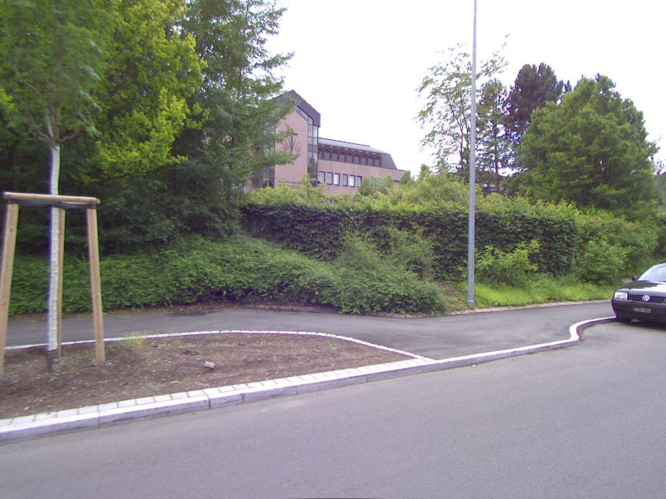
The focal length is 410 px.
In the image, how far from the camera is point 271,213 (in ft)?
39.0

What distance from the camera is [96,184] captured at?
31.0 feet

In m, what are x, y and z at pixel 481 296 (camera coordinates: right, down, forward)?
(3.71, 1.13, 10.20)

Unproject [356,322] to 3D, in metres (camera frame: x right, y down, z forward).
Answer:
(0.43, 1.28, 7.44)

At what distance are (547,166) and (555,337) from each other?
68.3 feet

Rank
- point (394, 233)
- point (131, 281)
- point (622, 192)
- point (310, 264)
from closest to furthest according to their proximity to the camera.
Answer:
point (131, 281) → point (310, 264) → point (394, 233) → point (622, 192)

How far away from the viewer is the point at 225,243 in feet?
33.3

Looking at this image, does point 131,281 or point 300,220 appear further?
point 300,220

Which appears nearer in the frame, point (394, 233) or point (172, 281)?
point (172, 281)

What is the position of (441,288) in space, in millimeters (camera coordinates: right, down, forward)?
(2826, 982, 10637)

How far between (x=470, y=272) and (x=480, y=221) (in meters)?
1.84

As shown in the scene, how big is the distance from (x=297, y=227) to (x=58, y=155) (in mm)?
6007

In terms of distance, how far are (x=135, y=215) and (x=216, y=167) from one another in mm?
2196

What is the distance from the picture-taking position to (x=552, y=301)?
1110 cm

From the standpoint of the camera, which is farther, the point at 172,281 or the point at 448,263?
the point at 448,263

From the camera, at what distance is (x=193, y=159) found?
1014cm

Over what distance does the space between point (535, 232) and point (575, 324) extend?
4190 mm

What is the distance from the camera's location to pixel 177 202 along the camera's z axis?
10.4 m

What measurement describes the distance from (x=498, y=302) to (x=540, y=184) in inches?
716

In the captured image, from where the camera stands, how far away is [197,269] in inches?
354

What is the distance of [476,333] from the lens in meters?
6.93

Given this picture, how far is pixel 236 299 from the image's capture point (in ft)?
31.1

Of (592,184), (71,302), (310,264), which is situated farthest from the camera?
(592,184)
